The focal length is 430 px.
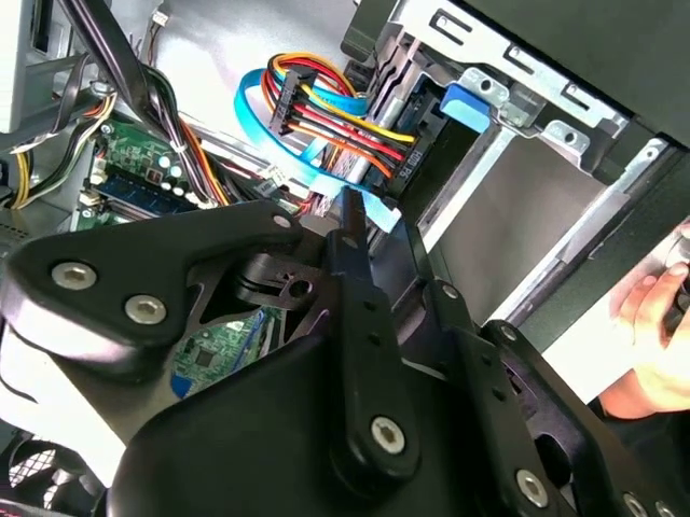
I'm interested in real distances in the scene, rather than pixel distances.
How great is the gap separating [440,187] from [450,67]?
0.142ft

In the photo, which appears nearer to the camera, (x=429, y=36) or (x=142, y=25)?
(x=429, y=36)

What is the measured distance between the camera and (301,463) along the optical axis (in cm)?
6.3

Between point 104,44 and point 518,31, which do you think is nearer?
point 518,31

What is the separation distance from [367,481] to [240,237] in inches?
2.19

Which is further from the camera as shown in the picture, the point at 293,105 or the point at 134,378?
the point at 293,105

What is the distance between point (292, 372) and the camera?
77 millimetres

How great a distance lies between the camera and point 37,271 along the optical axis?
6.4 cm

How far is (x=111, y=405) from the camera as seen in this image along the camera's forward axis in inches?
2.49

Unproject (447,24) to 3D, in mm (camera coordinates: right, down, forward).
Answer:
(29, -66, 120)

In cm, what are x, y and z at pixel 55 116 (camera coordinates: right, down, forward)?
(-15.4, -7.4, 22.5)

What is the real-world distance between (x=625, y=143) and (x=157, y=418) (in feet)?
0.501

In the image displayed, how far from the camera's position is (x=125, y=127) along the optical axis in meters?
0.291

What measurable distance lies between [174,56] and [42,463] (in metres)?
0.312

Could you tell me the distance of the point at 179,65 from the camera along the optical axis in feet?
0.932

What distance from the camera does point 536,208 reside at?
0.216 metres

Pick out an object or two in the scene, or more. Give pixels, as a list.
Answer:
- flat light-blue ribbon cable [250, 121]

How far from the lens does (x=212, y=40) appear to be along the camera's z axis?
27.6 cm
